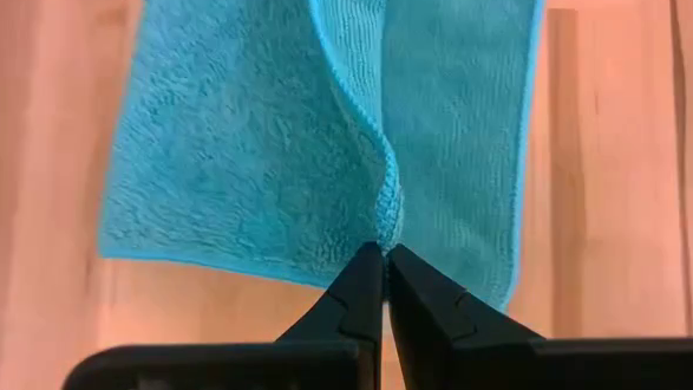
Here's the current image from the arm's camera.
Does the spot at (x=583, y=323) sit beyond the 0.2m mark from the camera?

no

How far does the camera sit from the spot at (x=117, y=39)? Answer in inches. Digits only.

6.7

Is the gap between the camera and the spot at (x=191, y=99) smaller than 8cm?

no

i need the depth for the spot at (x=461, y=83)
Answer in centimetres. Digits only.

14.3

